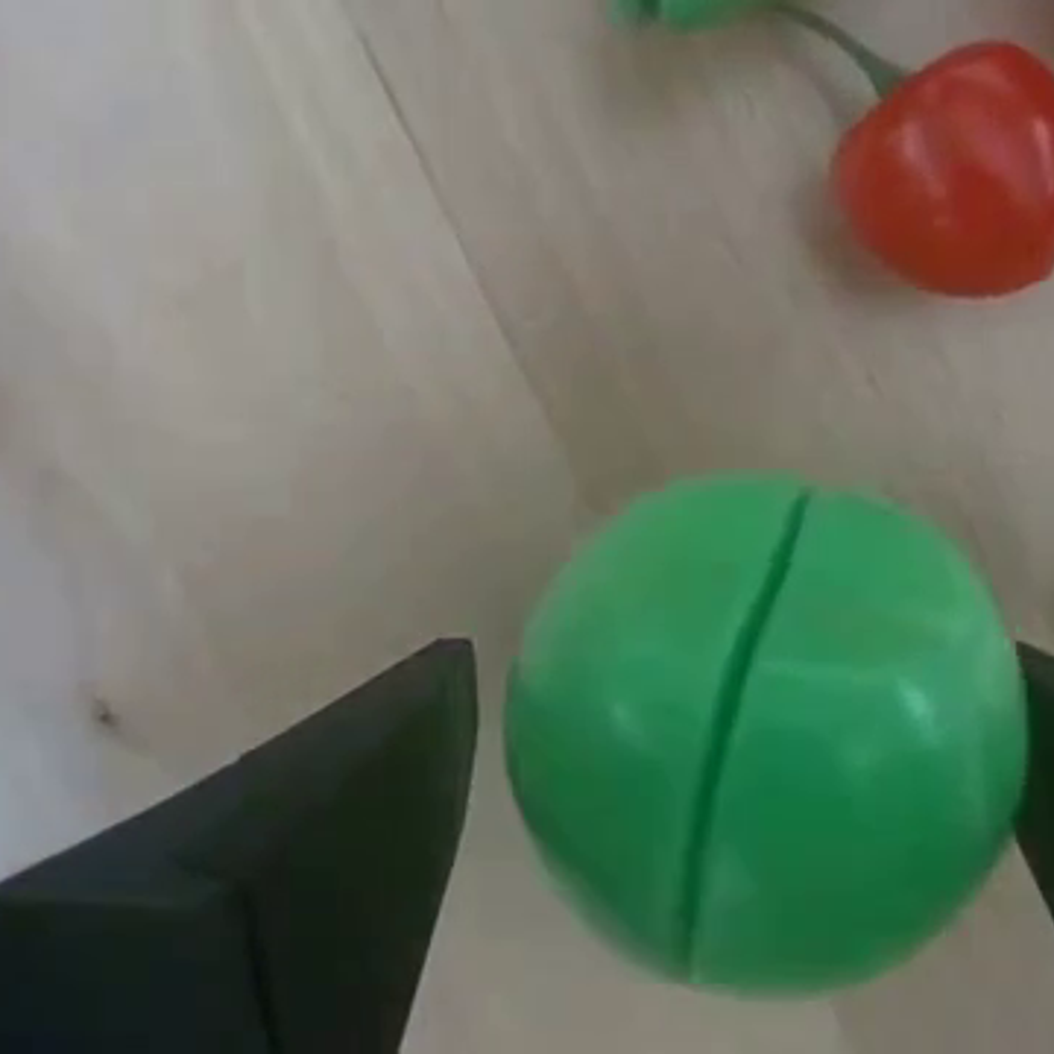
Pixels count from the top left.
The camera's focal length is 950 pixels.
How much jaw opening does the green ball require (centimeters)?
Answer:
To fit around the green ball, the fingers should spread 4.8 centimetres.
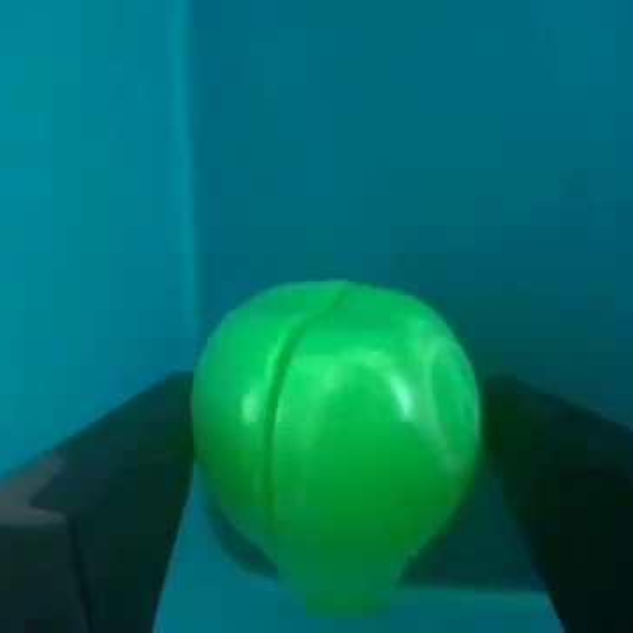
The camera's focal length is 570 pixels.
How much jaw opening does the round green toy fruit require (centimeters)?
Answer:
To fit around the round green toy fruit, the fingers should spread 4.8 centimetres.
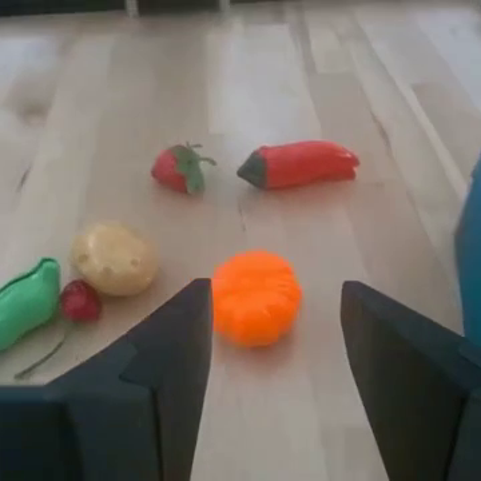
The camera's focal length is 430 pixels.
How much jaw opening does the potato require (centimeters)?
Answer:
To fit around the potato, the fingers should spread 5.2 centimetres.
